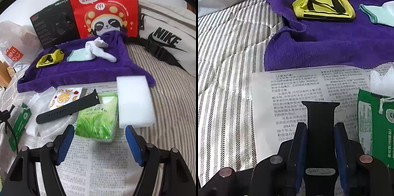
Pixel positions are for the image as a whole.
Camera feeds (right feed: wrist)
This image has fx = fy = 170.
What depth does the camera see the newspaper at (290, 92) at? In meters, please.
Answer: About 0.170 m from the camera.
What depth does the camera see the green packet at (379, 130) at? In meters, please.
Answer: About 0.137 m from the camera.
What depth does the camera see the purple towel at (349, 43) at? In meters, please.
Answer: About 0.169 m from the camera.
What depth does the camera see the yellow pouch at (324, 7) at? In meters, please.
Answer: About 0.259 m from the camera.
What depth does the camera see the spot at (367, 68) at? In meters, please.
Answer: About 0.193 m from the camera.
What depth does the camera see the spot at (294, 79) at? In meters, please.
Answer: About 0.180 m from the camera.
